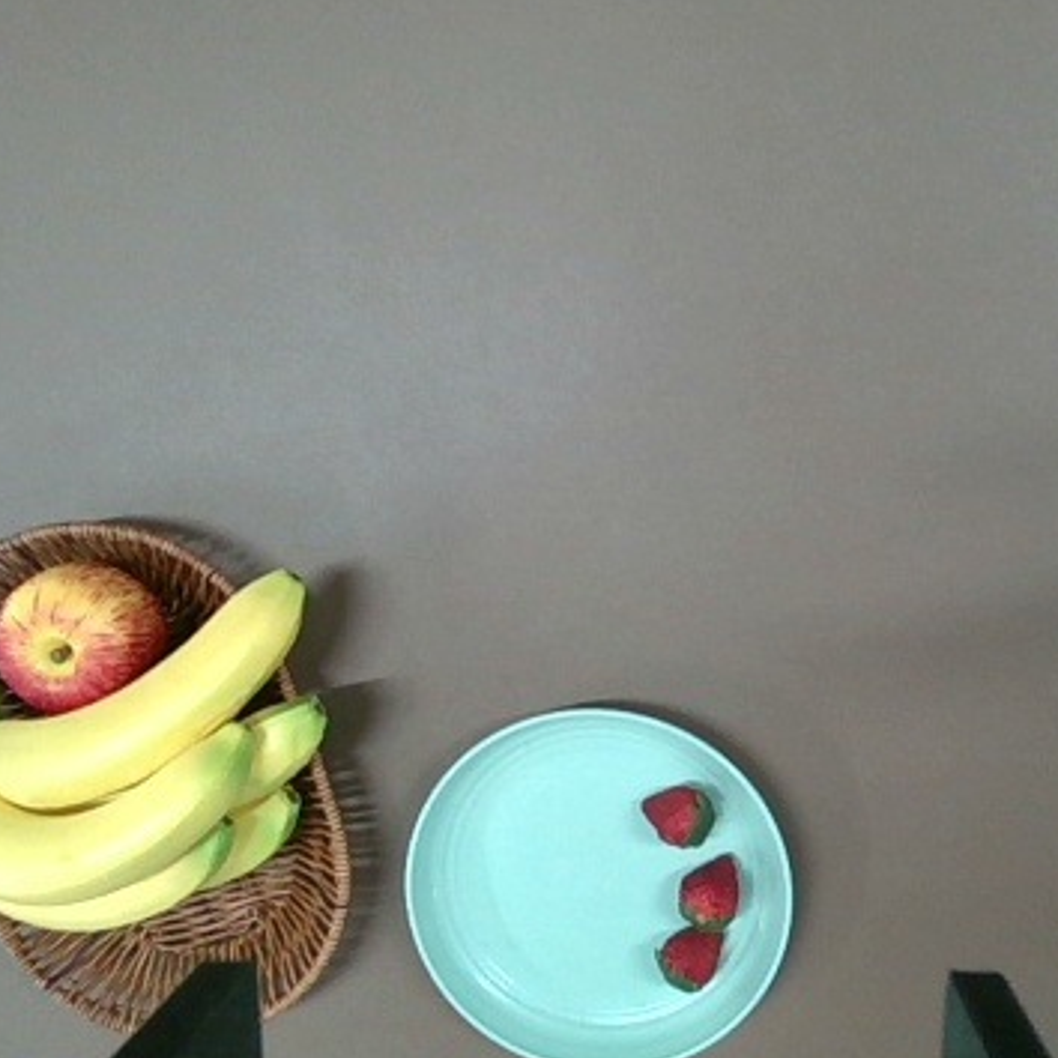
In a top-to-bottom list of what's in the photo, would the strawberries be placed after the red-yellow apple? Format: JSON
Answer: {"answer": "yes"}
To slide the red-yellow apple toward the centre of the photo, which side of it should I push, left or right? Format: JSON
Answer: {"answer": "left"}
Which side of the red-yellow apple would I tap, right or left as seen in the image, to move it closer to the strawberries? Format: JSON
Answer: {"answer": "left"}
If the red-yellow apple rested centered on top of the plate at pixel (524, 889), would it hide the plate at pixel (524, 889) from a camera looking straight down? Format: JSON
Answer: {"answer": "no"}
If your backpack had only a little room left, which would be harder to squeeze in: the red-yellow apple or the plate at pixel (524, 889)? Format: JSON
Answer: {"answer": "the plate"}
